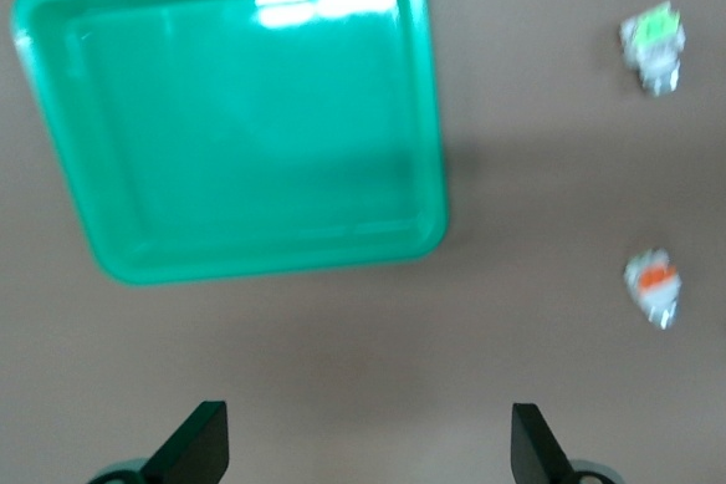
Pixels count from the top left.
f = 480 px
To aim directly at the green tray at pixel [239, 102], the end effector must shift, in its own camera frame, up.
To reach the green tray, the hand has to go left.
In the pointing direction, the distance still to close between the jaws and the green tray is 0.275 metres.
